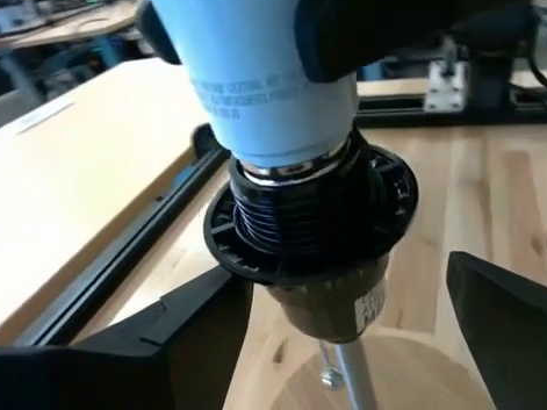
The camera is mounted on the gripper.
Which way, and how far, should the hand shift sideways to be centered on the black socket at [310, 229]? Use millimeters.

12 millimeters to the left, roughly.

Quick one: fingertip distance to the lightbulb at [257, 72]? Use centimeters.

6.6 centimeters in a straight line.

